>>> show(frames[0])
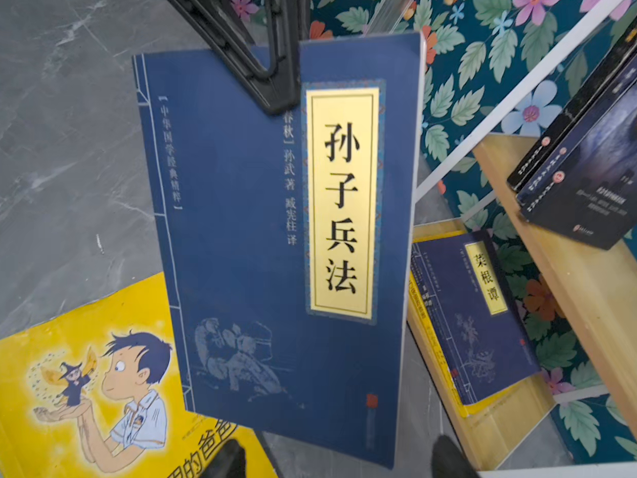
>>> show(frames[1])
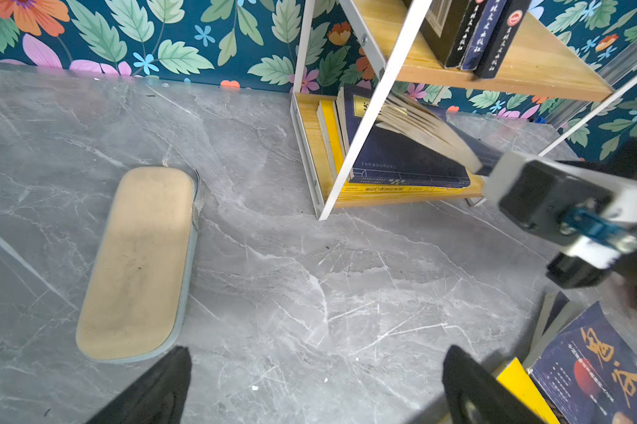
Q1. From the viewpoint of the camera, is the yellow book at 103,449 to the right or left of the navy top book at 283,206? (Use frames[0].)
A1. left

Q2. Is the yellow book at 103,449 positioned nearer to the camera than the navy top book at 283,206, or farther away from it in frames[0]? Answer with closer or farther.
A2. farther

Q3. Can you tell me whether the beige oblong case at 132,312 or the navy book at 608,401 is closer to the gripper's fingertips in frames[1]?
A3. beige oblong case

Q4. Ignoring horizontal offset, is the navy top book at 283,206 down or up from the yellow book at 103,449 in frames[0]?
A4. up

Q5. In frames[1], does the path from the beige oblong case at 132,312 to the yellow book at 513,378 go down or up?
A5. down

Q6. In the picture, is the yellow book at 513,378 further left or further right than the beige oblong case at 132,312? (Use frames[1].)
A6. right

